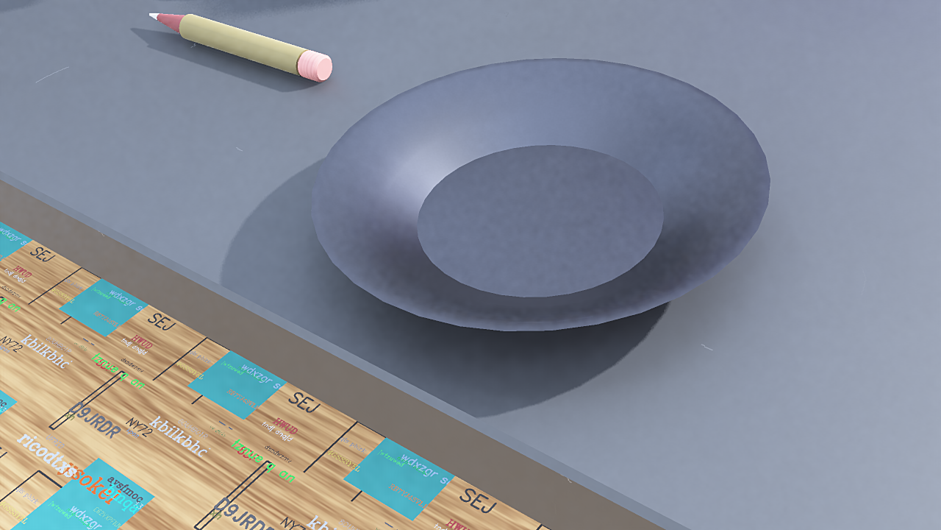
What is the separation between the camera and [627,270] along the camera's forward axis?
1.118ft

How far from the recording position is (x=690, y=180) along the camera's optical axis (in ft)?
1.189

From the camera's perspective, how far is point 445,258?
35.3cm

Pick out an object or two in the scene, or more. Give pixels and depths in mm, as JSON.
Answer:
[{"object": "pen", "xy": [250, 46], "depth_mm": 458}]

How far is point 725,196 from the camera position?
0.347 metres

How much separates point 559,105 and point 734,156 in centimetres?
6.9

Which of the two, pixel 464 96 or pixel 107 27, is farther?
pixel 107 27

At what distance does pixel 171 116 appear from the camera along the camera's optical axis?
439 mm

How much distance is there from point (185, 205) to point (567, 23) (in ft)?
0.568

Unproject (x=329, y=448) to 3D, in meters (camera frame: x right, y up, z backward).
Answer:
(-0.144, -0.188, -1.177)

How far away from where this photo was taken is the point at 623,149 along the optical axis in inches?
15.17

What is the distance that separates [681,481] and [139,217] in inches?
8.18

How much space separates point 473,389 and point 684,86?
0.137m

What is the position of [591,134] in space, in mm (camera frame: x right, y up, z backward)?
(41, 44, -392)

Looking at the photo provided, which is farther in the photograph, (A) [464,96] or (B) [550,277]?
(A) [464,96]

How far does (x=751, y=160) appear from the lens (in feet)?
1.153

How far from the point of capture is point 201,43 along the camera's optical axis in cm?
47.6

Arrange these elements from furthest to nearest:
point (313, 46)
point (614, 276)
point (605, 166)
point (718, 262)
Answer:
point (313, 46)
point (605, 166)
point (614, 276)
point (718, 262)
